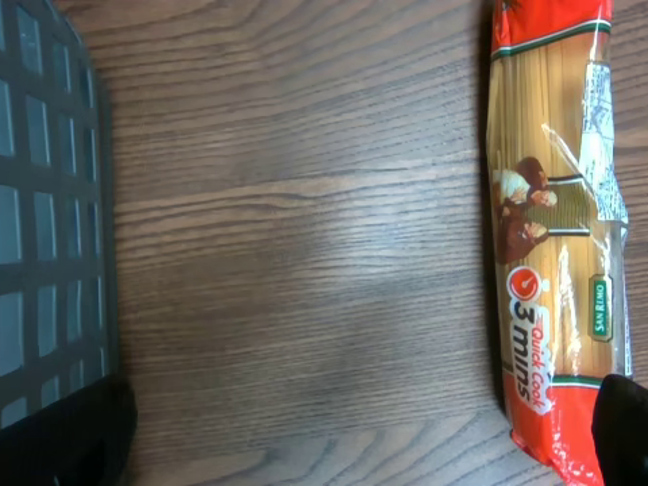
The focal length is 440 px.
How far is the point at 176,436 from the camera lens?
272mm

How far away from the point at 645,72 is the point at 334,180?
0.212 metres

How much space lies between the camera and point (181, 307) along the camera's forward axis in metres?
0.271

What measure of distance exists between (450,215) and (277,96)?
0.419 feet

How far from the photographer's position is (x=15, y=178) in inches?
6.47

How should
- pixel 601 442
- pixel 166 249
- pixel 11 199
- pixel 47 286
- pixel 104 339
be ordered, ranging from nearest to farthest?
pixel 601 442 < pixel 11 199 < pixel 47 286 < pixel 104 339 < pixel 166 249

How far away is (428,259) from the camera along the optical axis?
0.267m

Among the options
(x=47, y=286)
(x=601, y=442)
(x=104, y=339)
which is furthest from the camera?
(x=104, y=339)

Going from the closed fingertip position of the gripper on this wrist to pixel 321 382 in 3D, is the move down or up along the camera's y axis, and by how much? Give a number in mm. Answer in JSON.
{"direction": "down", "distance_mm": 52}

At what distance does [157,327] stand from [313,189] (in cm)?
12.5

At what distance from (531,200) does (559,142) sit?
0.106 ft

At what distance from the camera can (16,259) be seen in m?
0.164

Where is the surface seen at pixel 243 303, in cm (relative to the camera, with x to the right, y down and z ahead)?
(-4.8, 3.6, 27.0)

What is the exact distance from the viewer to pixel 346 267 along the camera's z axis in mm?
268

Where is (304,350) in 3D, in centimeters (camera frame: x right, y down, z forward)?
(-1.1, 6.5, 26.9)

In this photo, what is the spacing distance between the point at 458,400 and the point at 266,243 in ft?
0.504

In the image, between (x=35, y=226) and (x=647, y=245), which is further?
(x=647, y=245)

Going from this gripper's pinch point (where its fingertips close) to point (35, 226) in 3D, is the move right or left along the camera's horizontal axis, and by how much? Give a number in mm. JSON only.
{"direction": "left", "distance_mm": 118}

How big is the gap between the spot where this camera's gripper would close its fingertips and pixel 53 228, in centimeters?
16.0

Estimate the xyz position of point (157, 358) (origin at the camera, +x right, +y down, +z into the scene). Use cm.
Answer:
(-10.0, 7.0, 27.1)

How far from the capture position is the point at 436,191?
0.267 metres

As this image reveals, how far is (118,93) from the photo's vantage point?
270 mm

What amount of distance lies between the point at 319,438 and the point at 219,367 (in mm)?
75

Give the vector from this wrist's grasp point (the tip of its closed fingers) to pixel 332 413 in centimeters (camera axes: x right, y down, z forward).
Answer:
(-0.1, 7.1, 17.5)

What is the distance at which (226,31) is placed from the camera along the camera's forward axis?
26.8cm

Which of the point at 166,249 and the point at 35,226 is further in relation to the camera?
the point at 166,249

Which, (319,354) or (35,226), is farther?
(319,354)
